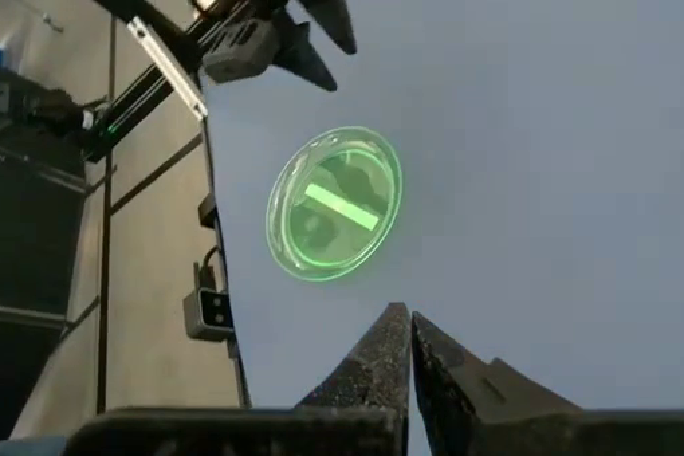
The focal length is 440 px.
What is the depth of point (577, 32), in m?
0.346
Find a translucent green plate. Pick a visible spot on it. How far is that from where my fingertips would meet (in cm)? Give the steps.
Where the fingertips would meet: pixel (402, 319), depth: about 10.9 cm
Translucent green plate: pixel (333, 208), depth: about 43.0 cm
Forward = object depth - fingertip depth = 43.0 - 10.9 = 32.1 cm
Right of the fingertips: about -3.7 cm
Down from the fingertips: about -5.4 cm
Straight-line distance = sqrt(forward^2 + right^2 + down^2) = sqrt(32.1^2 + (-3.7)^2 + (-5.4)^2) = 32.8 cm
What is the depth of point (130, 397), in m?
1.970
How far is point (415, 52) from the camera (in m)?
0.434
